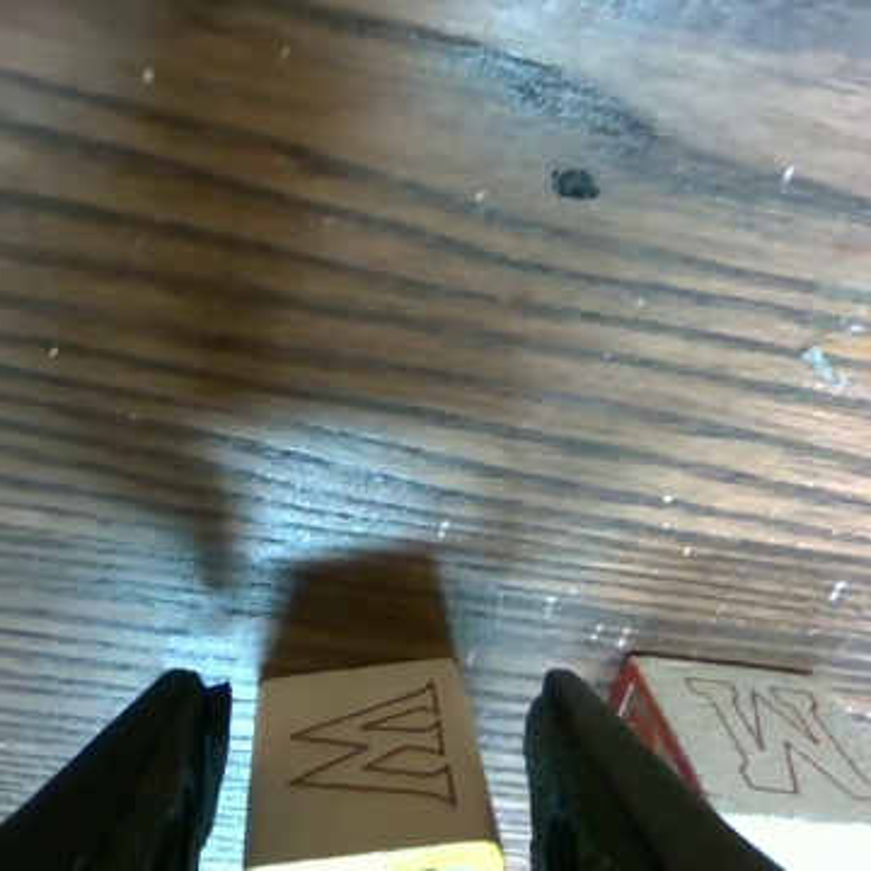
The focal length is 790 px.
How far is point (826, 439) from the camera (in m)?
0.103
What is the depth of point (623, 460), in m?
0.103
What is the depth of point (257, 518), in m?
0.105
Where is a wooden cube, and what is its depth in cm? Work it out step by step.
Pixel: (366, 799)
Edges: (252, 764), (480, 764)
Size in the image = 480 − 252 = 228 px
True size ≈ 2.8 cm
Depth = focal length × true size / size in the image = 790 × 2.8 / 228 = 9.7 cm
